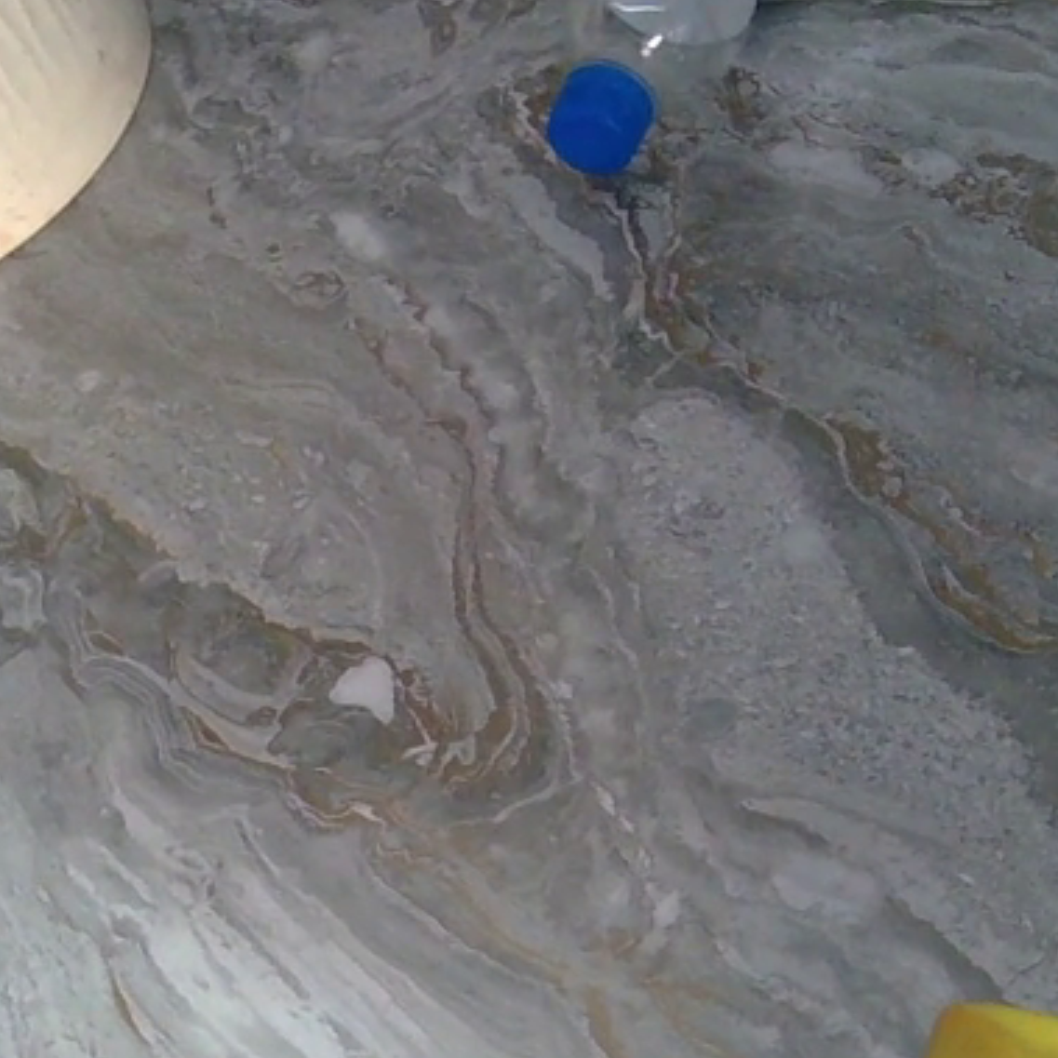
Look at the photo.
Prompt: Any idea how wide the blue cap is? Give it in cm. A rough figure will do.
Response: The real width of the blue cap is roughly 3 cm.

Prompt: dist the blue cap located at (604, 110) to the blue-capped bottle located at (646, 37)? Give it in cm. A rough figure will do.
Response: The actual distance between the blue cap located at (604, 110) and the blue-capped bottle located at (646, 37) is close to 4 cm.

